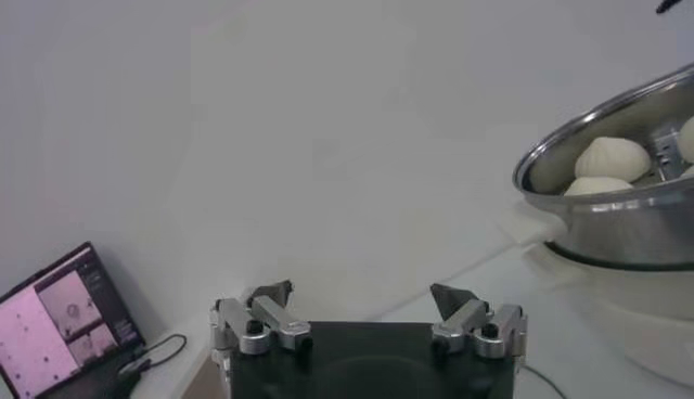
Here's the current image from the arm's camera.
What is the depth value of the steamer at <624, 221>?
The depth is 11 inches.
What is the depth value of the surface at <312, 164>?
The depth is 28 inches.
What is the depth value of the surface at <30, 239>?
The depth is 31 inches.
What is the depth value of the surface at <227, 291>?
The depth is 30 inches.
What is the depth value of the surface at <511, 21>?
The depth is 25 inches.
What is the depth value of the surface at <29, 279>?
The depth is 31 inches.
